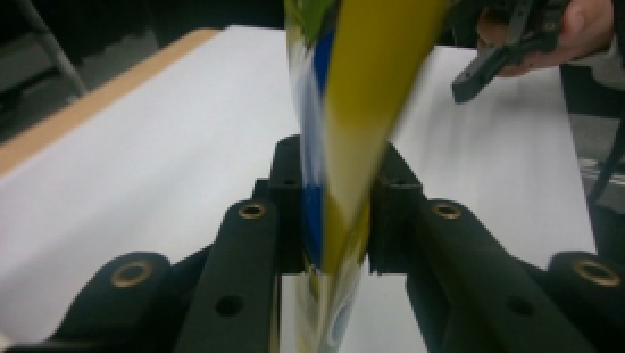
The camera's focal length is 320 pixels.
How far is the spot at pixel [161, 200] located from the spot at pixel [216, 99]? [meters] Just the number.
0.166
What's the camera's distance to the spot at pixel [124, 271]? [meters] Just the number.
0.061
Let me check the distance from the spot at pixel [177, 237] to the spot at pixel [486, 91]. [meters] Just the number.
0.375
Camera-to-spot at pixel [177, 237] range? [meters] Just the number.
0.251
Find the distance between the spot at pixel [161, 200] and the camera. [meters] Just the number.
0.280
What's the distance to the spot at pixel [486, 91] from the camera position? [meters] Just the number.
0.384
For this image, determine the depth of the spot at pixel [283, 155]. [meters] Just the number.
0.103
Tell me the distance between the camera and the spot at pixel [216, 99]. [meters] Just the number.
0.397
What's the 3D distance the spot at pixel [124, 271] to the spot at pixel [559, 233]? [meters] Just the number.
0.285
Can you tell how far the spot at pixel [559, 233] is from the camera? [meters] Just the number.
0.239
